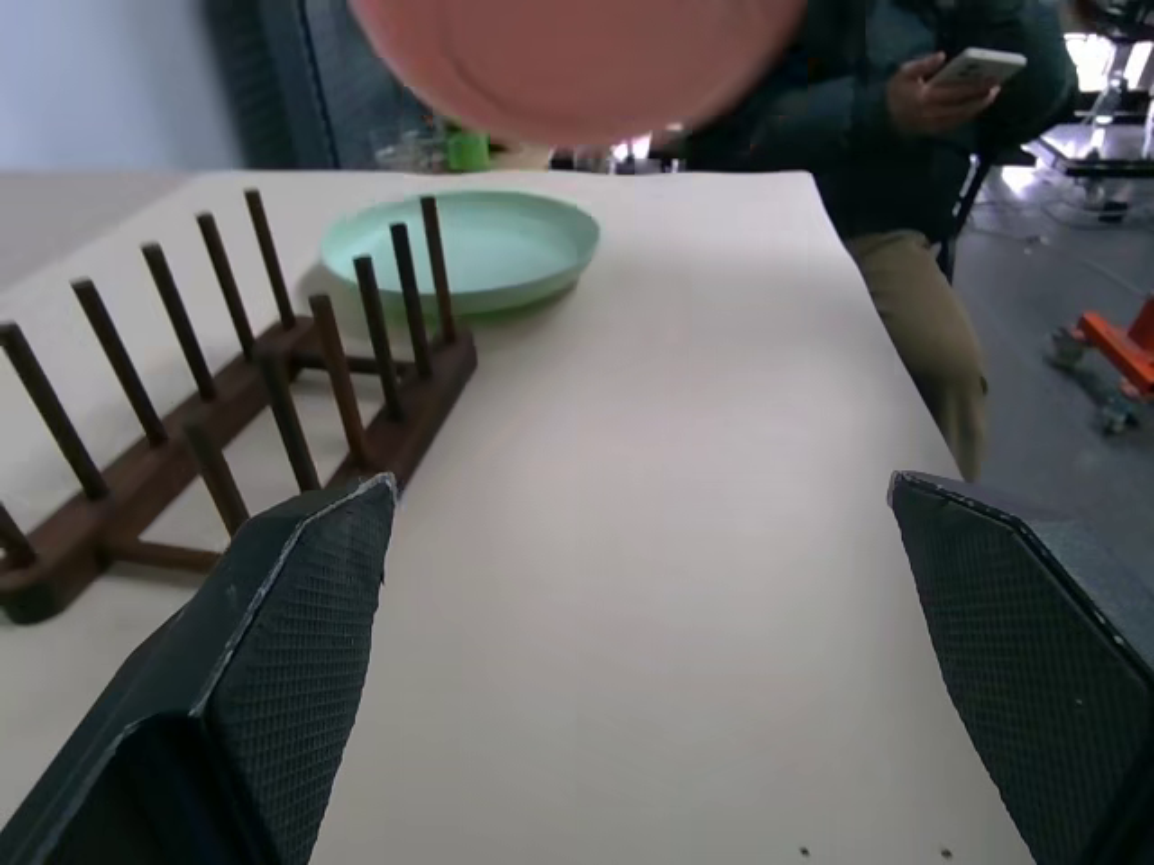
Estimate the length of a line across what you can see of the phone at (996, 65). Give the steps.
True size ≈ 8.7 cm
Edges: (943, 67), (1026, 64)
Apparent size = sqrt((1026 - 943)^2 + (67 - 64)^2) = 83 px
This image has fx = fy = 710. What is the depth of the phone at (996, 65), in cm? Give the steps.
Distance = focal length * true size / apparent size = 710 * 8.7 / 83 = 74.4 cm
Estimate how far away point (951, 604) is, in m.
0.086
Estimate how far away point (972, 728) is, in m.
0.081
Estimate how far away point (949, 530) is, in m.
0.087
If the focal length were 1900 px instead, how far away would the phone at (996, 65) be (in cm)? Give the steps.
Distance = focal length * true size / apparent size = 1900 * 8.7 / 83 = 199.2 cm
